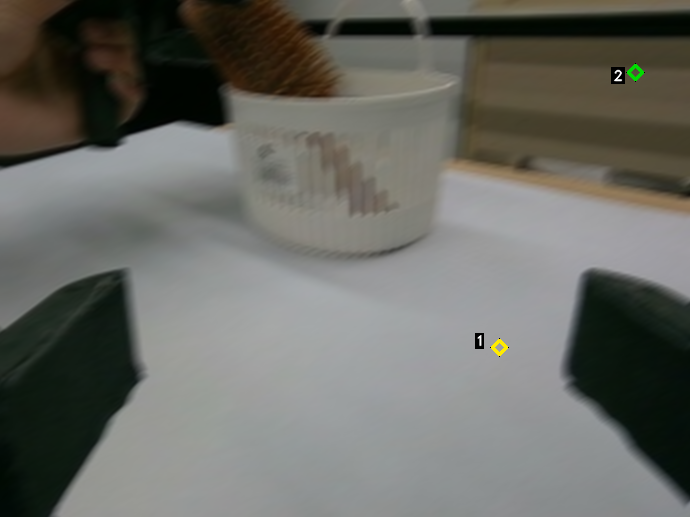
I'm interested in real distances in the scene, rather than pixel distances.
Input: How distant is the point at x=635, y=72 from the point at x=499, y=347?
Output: 1263 millimetres
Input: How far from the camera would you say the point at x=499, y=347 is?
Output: 231 millimetres
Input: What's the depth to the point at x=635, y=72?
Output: 1202 millimetres
